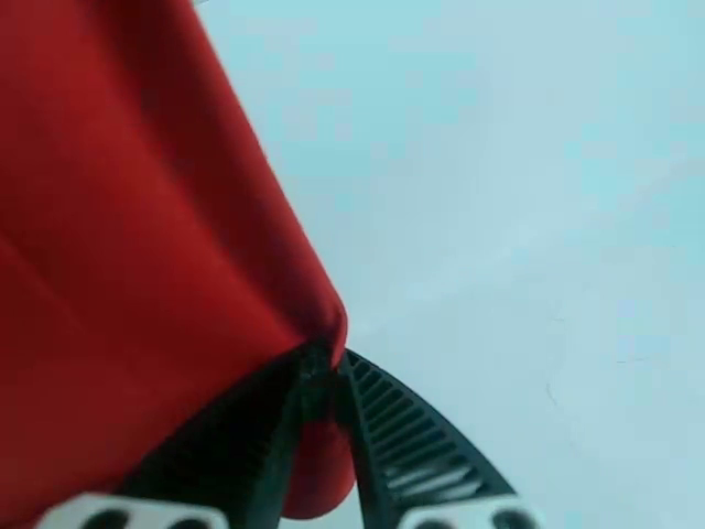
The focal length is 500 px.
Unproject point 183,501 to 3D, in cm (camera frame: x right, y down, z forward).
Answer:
(-2.8, 3.7, 7.7)

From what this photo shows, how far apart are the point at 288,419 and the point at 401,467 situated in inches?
1.06

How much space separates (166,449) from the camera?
0.088 m

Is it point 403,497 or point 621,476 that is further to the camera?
point 621,476

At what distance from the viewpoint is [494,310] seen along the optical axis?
10.40 inches

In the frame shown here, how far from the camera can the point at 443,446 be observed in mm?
93

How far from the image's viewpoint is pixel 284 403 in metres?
0.104

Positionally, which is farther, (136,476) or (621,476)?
(621,476)

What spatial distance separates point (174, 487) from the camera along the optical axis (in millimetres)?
80

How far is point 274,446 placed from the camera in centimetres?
9.3

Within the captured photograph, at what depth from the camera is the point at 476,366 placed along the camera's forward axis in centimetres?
25.9

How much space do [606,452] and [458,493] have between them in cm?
22.3

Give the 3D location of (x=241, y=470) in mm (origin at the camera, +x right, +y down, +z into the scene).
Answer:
(-21, 35, 85)

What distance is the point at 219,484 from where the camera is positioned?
0.082 metres

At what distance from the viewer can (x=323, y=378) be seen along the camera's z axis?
0.119 m

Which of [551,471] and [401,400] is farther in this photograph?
[551,471]

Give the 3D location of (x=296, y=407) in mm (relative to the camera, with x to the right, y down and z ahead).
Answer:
(-15, 32, 111)

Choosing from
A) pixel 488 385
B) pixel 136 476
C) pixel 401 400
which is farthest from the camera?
pixel 488 385

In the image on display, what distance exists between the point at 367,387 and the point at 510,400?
0.572 feet

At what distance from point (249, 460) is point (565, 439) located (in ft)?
0.734

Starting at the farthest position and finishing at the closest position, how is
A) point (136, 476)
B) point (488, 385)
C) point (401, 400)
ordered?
point (488, 385) → point (401, 400) → point (136, 476)
